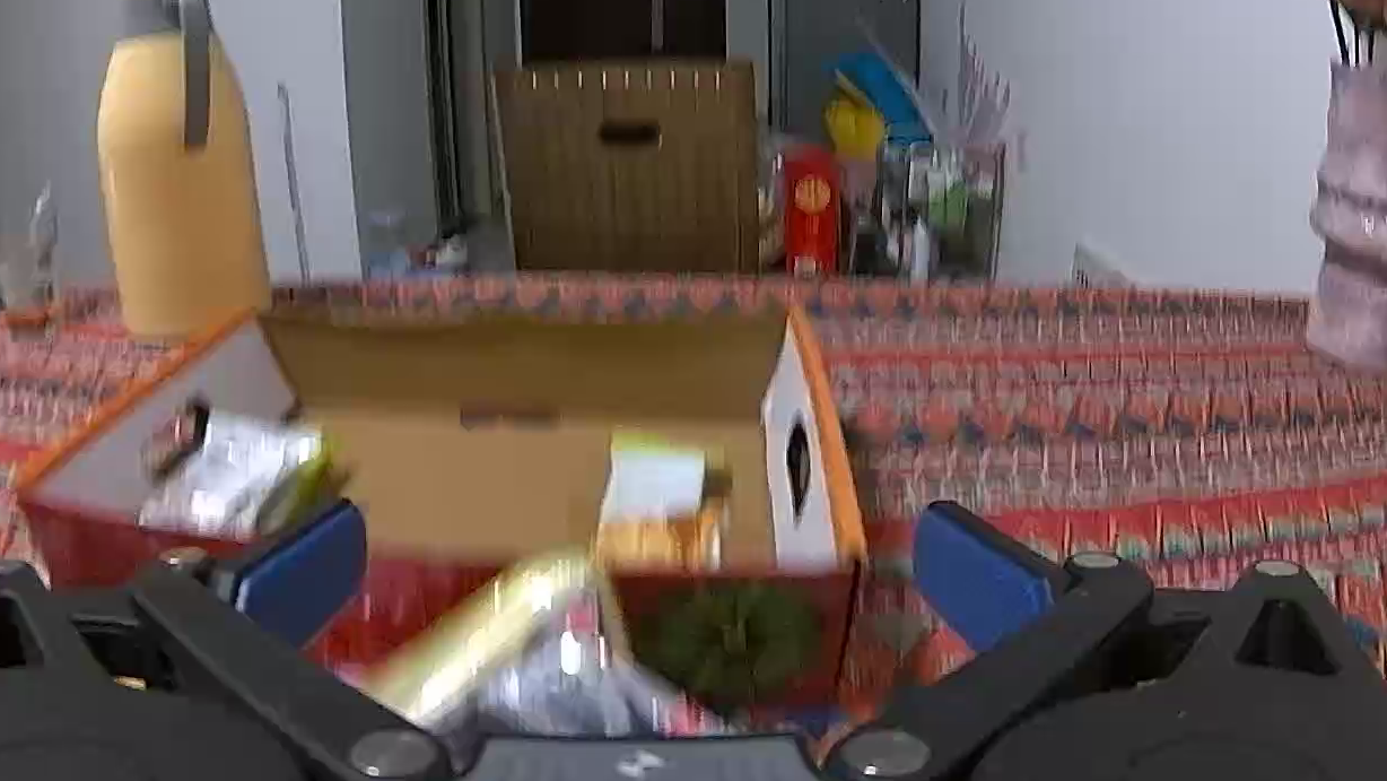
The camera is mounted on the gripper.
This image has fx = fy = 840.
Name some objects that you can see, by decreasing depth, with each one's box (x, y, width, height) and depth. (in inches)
1. red box: [784, 147, 56, 130], 77.5 in
2. cardboard box: [496, 60, 263, 214], 48.4 in
3. cardboard box: [19, 306, 845, 397], 17.8 in
4. shiny snack package: [137, 411, 193, 128], 13.7 in
5. shiny snack package: [356, 553, 371, 210], 8.1 in

